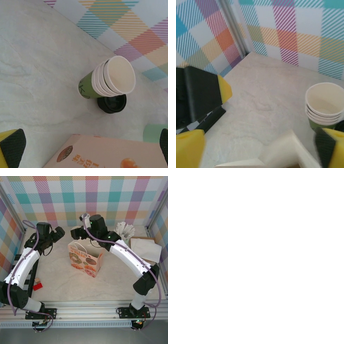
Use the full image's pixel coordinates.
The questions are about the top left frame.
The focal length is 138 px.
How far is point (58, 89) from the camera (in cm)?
37.7
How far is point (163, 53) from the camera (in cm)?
49.0
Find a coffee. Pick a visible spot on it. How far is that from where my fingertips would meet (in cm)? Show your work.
Where the fingertips would meet: at (92, 136), depth ~ 9.3 cm
Coffee: at (112, 103), depth ~ 43.5 cm
Forward = object depth - fingertip depth = 43.5 - 9.3 = 34.2 cm
Right of the fingertips ~ 6.7 cm
Down from the fingertips ~ 2.6 cm
Straight-line distance = sqrt(forward**2 + right**2 + down**2) = sqrt(34.2**2 + 6.7**2 + 2.6**2) = 34.9 cm
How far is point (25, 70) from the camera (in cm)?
34.1
